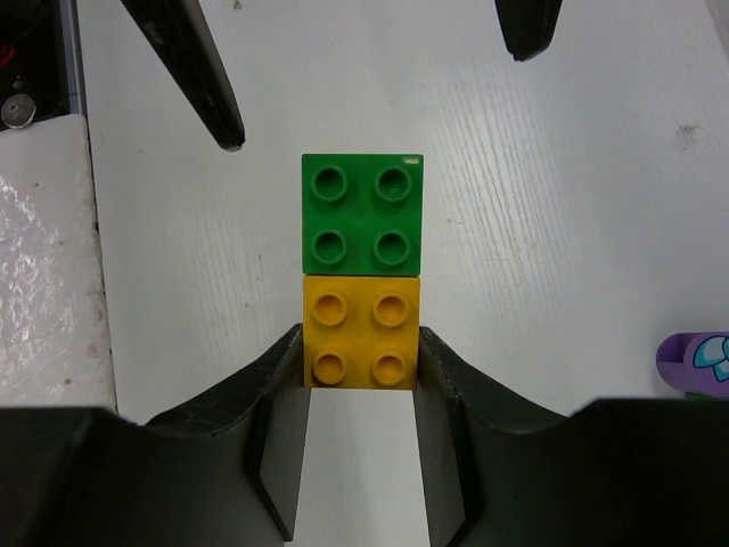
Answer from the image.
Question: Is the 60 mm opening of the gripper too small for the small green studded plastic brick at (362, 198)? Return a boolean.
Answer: False

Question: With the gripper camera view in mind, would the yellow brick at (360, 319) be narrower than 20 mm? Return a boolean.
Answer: False

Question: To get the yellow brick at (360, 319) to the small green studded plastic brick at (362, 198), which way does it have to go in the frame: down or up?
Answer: Up

